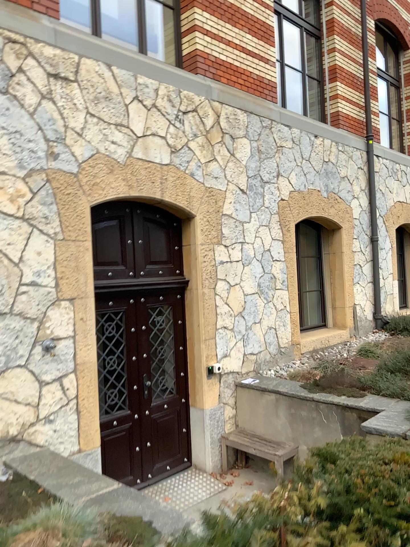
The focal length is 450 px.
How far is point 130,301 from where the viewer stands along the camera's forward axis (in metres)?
4.67

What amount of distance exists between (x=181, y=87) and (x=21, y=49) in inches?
68.7

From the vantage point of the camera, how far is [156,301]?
4.93 meters

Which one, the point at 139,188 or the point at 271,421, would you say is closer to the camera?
the point at 139,188

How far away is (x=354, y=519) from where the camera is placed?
4.06ft

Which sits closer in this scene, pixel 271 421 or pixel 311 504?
pixel 311 504

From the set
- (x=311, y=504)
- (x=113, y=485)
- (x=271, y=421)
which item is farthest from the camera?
(x=271, y=421)

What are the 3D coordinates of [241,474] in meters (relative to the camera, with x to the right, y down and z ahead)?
(0.39, 2.15, 4.72)

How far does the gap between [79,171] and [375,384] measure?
3559 millimetres

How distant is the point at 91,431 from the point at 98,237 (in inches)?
69.8

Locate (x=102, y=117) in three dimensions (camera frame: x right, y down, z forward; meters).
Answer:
(-0.94, -1.39, 4.19)

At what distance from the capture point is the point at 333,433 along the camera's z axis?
14.5 ft

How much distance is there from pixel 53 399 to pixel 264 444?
231 cm

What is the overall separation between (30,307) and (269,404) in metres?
2.78

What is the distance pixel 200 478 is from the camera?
4883 millimetres

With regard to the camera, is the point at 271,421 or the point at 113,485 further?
the point at 271,421

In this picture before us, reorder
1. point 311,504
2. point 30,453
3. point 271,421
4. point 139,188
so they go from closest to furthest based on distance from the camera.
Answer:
1. point 311,504
2. point 30,453
3. point 139,188
4. point 271,421

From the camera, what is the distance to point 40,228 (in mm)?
3719

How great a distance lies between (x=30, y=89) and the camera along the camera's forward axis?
12.1ft

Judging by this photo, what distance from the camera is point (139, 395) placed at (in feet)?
15.5

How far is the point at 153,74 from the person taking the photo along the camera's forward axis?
15.0 ft

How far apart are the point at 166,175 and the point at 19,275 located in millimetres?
1862

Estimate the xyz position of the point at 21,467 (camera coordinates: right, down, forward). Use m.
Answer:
(-1.27, 1.39, 3.15)
